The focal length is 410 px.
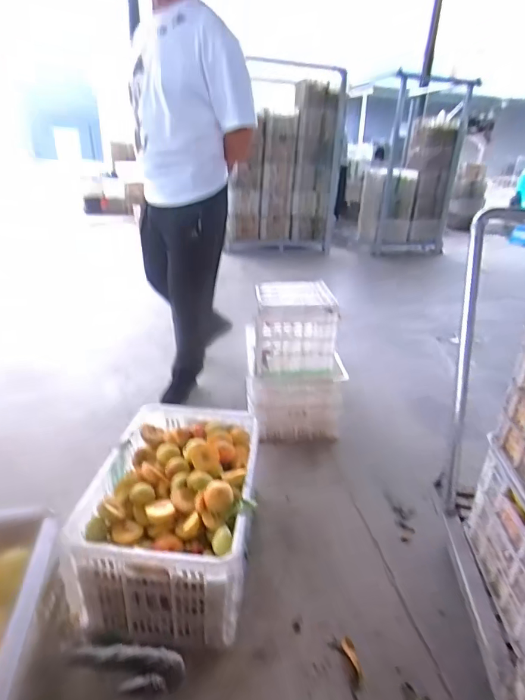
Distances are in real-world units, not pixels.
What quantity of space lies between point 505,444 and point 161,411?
938mm

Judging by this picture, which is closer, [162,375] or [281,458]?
[281,458]

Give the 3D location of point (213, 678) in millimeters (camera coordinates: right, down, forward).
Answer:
(-96, 652, 819)

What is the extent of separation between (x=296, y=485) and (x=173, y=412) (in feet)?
1.922

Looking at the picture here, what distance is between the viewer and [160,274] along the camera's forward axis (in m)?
1.723

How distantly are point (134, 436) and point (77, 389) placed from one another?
3.070ft

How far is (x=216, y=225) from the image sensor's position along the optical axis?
1.700 metres

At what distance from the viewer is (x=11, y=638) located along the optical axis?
48.5 centimetres

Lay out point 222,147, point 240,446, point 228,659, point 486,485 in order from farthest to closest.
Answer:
point 222,147
point 240,446
point 486,485
point 228,659

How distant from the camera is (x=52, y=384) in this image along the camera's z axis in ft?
6.396

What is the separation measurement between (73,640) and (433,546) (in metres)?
0.918

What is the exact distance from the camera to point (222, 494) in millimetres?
951

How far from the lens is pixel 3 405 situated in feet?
6.003

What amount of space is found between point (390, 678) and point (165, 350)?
165.6 cm

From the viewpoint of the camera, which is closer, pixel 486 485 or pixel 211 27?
pixel 486 485

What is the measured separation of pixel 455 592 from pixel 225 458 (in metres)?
0.651

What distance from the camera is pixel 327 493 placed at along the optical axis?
148.1 centimetres

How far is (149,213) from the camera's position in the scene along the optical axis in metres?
1.648

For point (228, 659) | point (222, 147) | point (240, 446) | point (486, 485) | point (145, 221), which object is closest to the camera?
point (228, 659)

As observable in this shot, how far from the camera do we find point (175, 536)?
36.61 inches

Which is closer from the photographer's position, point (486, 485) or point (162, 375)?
point (486, 485)

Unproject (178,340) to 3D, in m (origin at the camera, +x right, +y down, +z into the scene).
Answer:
(-0.365, -0.043, 1.802)

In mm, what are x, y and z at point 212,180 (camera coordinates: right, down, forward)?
(-189, -645, 1566)
